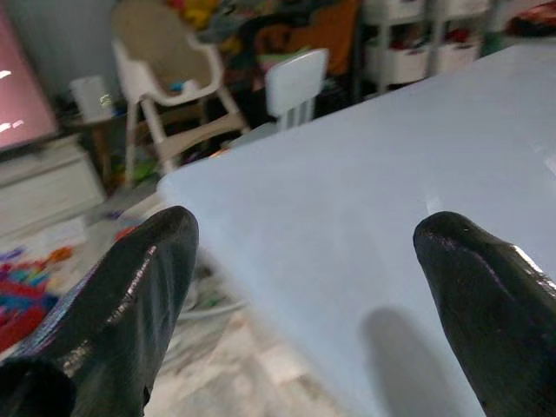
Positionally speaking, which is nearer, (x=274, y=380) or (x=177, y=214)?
(x=177, y=214)

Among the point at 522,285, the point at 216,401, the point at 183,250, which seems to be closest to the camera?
the point at 522,285

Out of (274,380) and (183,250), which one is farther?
(274,380)

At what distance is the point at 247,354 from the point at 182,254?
3.139 feet

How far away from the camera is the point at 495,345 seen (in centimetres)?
6.9

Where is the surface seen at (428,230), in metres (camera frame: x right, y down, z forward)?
(0.041, 0.006, 0.096)

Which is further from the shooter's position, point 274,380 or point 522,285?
point 274,380

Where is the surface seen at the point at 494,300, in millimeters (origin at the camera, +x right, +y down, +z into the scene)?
(43, 18, 69)

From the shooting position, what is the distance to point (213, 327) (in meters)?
1.03

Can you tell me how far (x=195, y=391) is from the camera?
0.90m

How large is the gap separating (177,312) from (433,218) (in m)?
0.07

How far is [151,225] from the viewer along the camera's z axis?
0.278ft

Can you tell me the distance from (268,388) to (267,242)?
81.2cm

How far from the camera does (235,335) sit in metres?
1.00

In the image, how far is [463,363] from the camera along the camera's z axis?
0.08m

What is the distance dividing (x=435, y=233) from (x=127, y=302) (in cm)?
7.5

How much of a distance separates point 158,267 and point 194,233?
0.03 metres

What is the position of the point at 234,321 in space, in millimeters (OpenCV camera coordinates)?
(-127, 339, 1036)

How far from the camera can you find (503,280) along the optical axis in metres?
0.07

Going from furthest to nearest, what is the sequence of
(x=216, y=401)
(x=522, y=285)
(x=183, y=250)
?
(x=216, y=401)
(x=183, y=250)
(x=522, y=285)

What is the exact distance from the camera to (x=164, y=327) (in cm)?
8.0

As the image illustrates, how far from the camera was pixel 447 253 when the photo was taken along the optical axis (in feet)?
0.28
